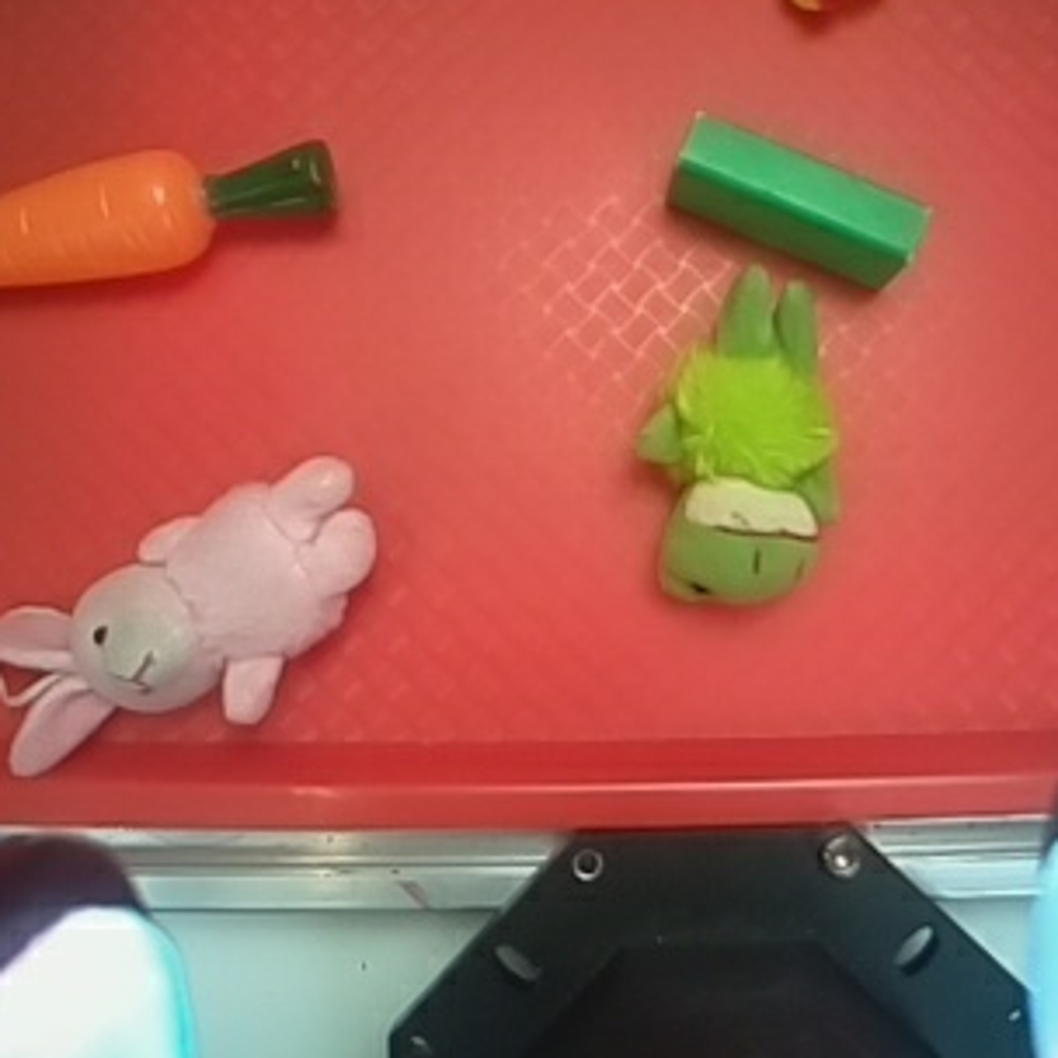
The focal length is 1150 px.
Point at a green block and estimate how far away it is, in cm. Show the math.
Location: (798, 200)
Opposite edges: (681, 156), (912, 254)
Span in the image = sqrt((912 - 681)**2 + (254 - 156)**2) = 251 px
Physical span ~ 6.1 cm
Distance = focal length * physical span / span in the image = 1150 * 6.1 / 251 = 27.9 cm
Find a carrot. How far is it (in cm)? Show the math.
Location: (53, 224)
Opposite edges: (84, 164), (104, 281)
Span in the image = sqrt((104 - 84)**2 + (281 - 164)**2) = 119 px
Physical span ~ 2.8 cm
Distance = focal length * physical span / span in the image = 1150 * 2.8 / 119 = 27.1 cm
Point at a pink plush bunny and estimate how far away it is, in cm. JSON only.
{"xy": [175, 621], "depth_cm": 25.6}
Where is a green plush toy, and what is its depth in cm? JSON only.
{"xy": [743, 454], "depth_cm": 26.0}
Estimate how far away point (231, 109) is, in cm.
29.6
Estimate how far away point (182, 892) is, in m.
0.28
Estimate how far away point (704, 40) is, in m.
0.30
